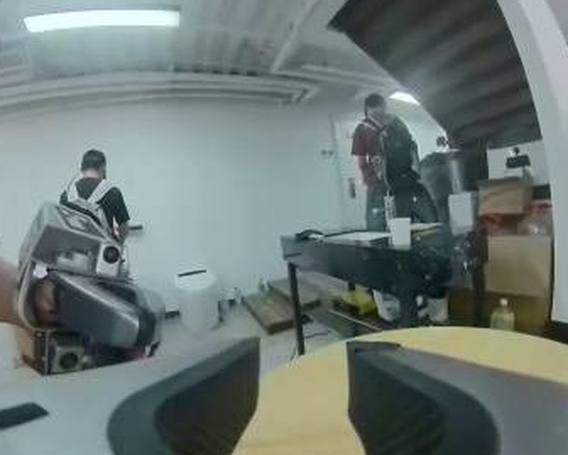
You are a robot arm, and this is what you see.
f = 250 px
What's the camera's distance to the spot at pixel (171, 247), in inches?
108.3
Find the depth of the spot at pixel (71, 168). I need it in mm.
2370
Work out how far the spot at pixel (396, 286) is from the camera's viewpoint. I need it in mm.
713
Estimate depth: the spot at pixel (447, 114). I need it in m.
2.373
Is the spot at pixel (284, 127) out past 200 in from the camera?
No
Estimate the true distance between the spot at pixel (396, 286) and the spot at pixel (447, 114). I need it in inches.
103.5
